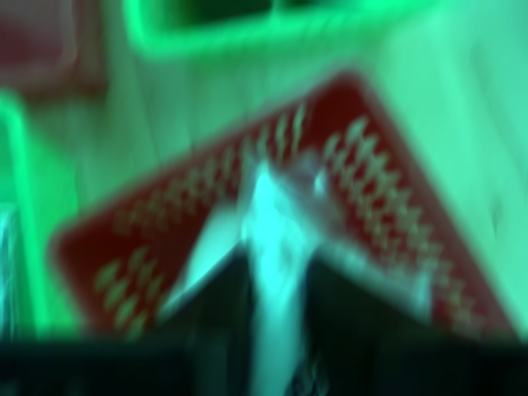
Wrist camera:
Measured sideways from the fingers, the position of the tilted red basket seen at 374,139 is 3.2 cm to the right.
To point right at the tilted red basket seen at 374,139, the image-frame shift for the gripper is up.
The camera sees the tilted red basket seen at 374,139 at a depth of 11.4 cm.
